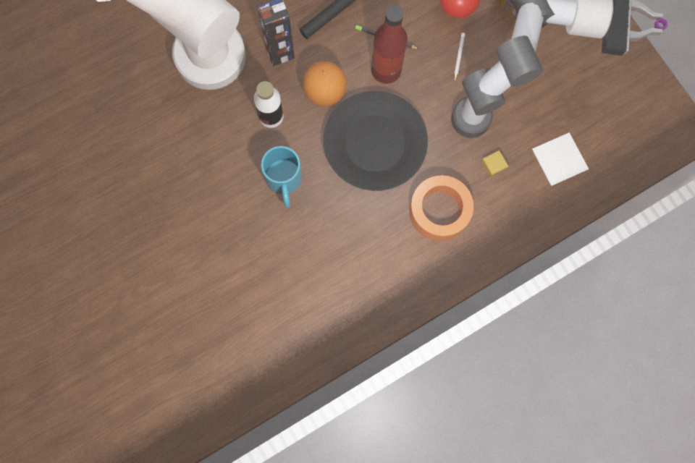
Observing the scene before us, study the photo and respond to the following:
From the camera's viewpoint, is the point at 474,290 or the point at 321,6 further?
the point at 321,6

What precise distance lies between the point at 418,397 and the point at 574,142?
957 millimetres

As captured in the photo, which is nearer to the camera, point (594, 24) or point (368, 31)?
point (594, 24)

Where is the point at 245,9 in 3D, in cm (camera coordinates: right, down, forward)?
(-20.3, -44.4, 159.0)

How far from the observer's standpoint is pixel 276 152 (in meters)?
1.468

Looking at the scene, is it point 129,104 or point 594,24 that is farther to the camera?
point 129,104

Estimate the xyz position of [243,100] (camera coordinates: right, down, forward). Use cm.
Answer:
(-20.2, -25.4, 154.9)

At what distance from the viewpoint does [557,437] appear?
2.197 metres

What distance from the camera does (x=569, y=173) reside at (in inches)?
60.02

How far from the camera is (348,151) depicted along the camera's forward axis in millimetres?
1526

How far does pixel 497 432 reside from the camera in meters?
2.197

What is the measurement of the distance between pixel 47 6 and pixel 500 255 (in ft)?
3.336

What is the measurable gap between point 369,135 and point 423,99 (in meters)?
0.131

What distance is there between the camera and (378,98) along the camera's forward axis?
5.041ft

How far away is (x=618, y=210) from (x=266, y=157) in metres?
1.293

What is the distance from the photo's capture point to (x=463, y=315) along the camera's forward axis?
2264 millimetres

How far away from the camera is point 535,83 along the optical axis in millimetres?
1565
